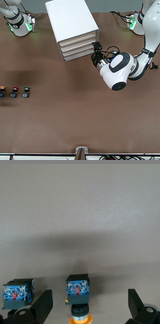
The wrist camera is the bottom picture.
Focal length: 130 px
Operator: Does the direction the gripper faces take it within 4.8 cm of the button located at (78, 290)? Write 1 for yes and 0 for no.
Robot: 1
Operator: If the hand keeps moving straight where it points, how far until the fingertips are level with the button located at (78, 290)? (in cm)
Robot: Roughly 3.6 cm.
